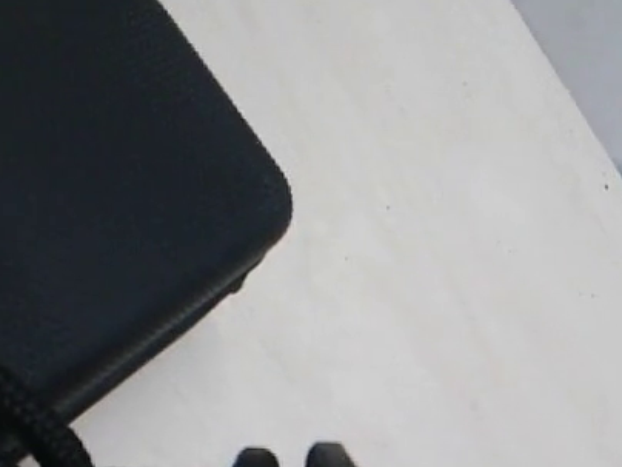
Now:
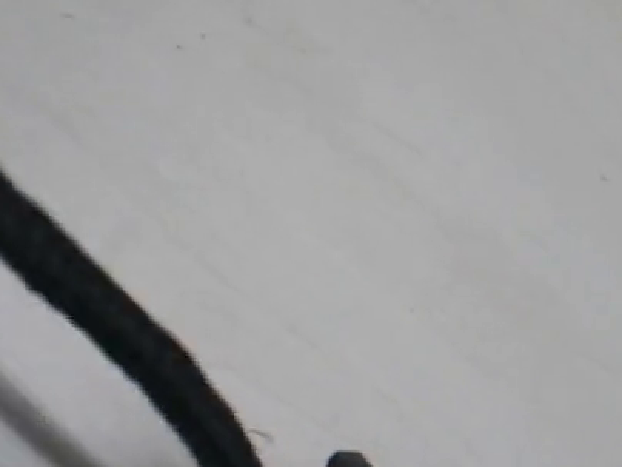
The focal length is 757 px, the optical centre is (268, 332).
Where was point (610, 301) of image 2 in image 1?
out of view
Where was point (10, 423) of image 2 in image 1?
out of view
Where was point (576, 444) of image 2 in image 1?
out of view
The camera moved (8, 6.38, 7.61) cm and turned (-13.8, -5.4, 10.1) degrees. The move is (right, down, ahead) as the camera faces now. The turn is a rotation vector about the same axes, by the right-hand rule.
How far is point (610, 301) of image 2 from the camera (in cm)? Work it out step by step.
Same point in image 1: out of view, so can't triangulate
Estimated depth ≈ 21.1 cm
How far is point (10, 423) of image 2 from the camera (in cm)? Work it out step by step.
Same point in image 1: out of view, so can't triangulate
Estimated depth ≈ 13.9 cm
